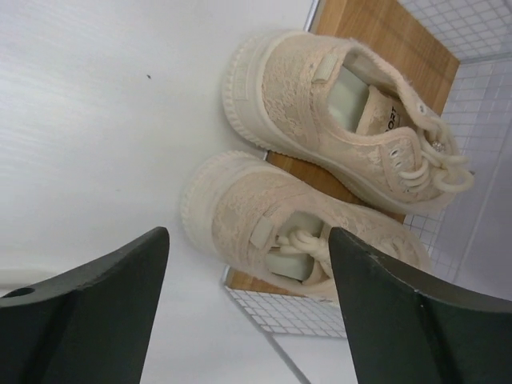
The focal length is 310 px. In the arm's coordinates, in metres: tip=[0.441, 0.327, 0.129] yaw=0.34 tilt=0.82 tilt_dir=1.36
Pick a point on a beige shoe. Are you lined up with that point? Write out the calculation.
Beige shoe: at (251, 215)
Going straight down, the gripper lands at: (202, 209)
Gap right in the image: about 0.016 m
Gap up in the image: about 0.002 m
Image right, in the arm's axes = (cos(yaw), sin(yaw)) = (cos(0.34), sin(0.34)) = (0.943, 0.333)
Image up, in the arm's axes = (-sin(yaw), cos(yaw)) = (-0.333, 0.943)
Move = gap right * image right + gap up * image up = 0.016 * (0.943, 0.333) + 0.002 * (-0.333, 0.943) = (0.014, 0.007) m
New position = tip + move = (0.441, 0.327) + (0.014, 0.007) = (0.455, 0.334) m
Length of the move = sqrt(0.014^2 + 0.007^2) = 0.016 m
Lined up (within 0.02 m)? 0.016 < 0.02, so yes
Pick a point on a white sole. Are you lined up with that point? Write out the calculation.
White sole: at (242, 98)
Going straight down, the gripper lands at: (202, 209)
Gap right in the image: about 0.028 m
Gap up in the image: about 0.069 m
Image right, in the arm's axes = (cos(yaw), sin(yaw)) = (cos(0.34), sin(0.34)) = (0.943, 0.333)
Image up, in the arm's axes = (-sin(yaw), cos(yaw)) = (-0.333, 0.943)
Move = gap right * image right + gap up * image up = 0.028 * (0.943, 0.333) + 0.069 * (-0.333, 0.943) = (0.003, 0.074) m
New position = tip + move = (0.441, 0.327) + (0.003, 0.074) = (0.444, 0.401) m
Length of the move = sqrt(0.003^2 + 0.074^2) = 0.074 m
Lined up (within 0.02 m)? 0.074 >= 0.02, so no
